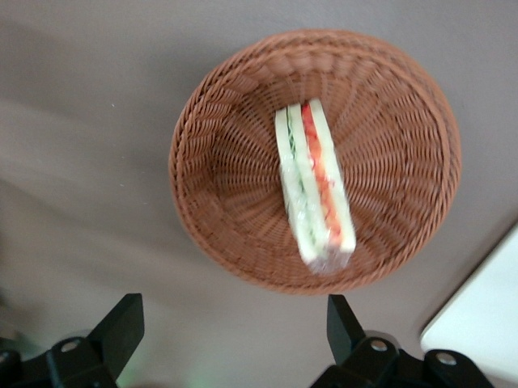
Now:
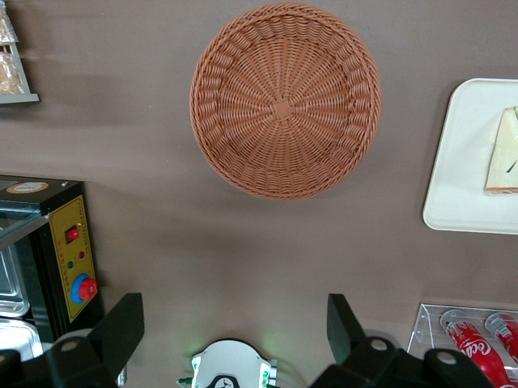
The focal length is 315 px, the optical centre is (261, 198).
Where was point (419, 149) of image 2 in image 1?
[452, 266]
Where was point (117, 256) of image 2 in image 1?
[22, 276]
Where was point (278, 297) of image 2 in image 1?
[222, 366]
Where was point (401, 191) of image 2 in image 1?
[409, 303]
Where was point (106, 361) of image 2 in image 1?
on the gripper
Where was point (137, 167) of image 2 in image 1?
[73, 180]
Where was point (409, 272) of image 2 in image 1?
hidden
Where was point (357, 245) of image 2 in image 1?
hidden
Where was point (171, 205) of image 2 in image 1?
[113, 239]
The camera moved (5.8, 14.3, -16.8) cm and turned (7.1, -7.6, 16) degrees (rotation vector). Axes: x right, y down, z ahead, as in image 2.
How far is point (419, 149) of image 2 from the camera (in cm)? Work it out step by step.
In image 1: (452, 266)
Lens distortion: small
Without the rotation = (452, 266) rotated by (-7.1, 7.6, -16) degrees = (540, 247)
Disparity in x = 540 − 419 = 121 px
Pixels from centre = 540 − 261 = 279 px
Depth = (focal length × move right − pixels from centre × move ahead) ÷ disparity = (315 × 5.8 − 279 × (-16.8)) ÷ 121 = (1827 − (-4687.2)) ÷ 121 = 6514.2 ÷ 121 = 53.8 cm
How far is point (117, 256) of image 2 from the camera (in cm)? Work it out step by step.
In image 1: (22, 276)
Lens distortion: small
Without the rotation = (22, 276) rotated by (-7.1, 7.6, -16) degrees = (106, 367)
Disparity in y = 367 − 256 = 111 px
Pixels from centre = 367 − 198 = 169 px
Depth = (focal length × move down − pixels from centre × move ahead) ÷ disparity = (315 × 14.3 − 169 × (-16.8)) ÷ 111 = (4504.5 − (-2839.2)) ÷ 111 = 7343.7 ÷ 111 = 66.2 cm
